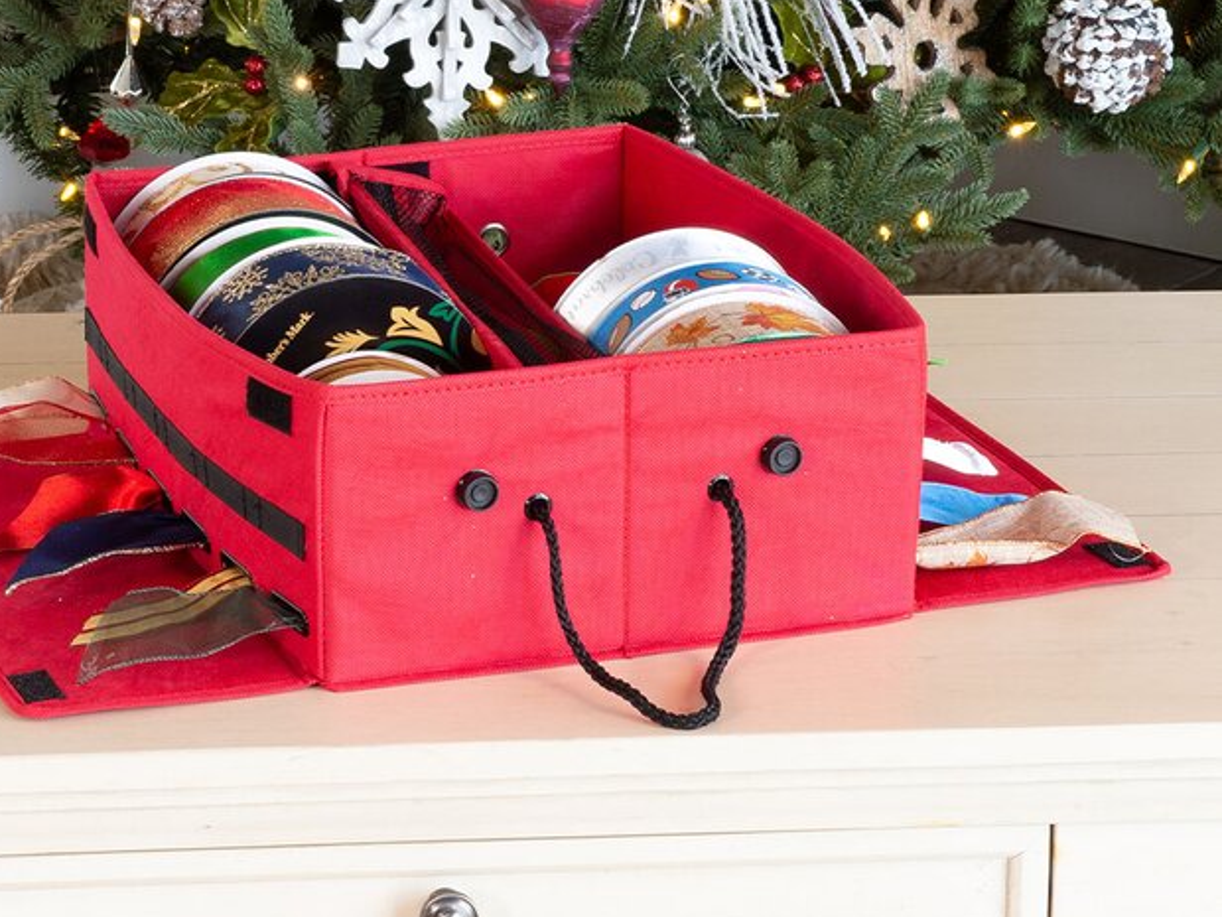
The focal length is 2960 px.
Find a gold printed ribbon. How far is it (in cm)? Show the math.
Position in the image: (1023, 533)
Endpoints: (917, 549), (1128, 519)
Size in the image = sqrt((1128 - 917)^2 + (549 - 519)^2) = 213 px
Physical size: about 9.1 cm
Depth = focal length * physical size / size in the image = 2960 * 9.1 / 213 = 126.5 cm
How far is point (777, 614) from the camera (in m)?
1.21
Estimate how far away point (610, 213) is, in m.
1.42
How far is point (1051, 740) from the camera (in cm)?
115.6
